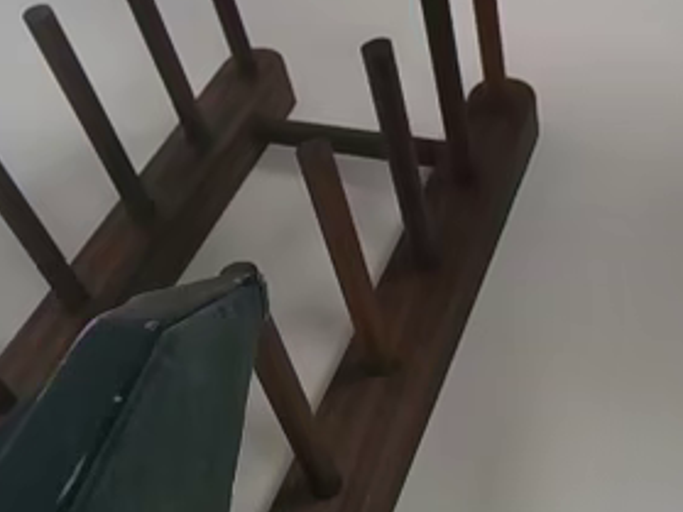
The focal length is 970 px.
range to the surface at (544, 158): 31.1 cm.
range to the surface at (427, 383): 24.9 cm.
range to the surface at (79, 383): 7.5 cm.
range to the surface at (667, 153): 29.9 cm.
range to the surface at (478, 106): 30.9 cm.
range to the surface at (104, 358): 7.8 cm.
